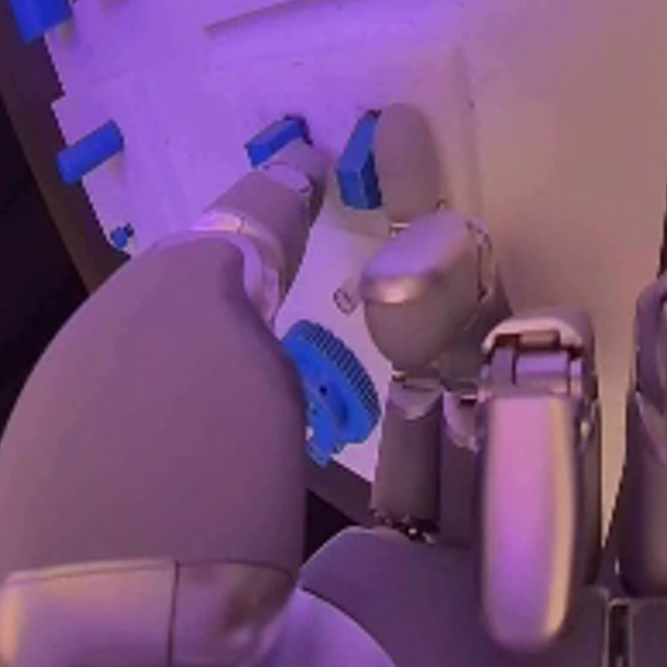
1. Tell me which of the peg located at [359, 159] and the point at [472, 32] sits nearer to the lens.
The point at [472, 32], by the look of it.
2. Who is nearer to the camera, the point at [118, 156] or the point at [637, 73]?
Looks like the point at [637, 73].
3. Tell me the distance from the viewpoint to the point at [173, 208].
Close to 25.9 cm.
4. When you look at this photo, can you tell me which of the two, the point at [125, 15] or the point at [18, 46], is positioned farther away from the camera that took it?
The farther one is the point at [18, 46].
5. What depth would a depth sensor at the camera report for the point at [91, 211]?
It's roughly 41.1 cm from the lens.
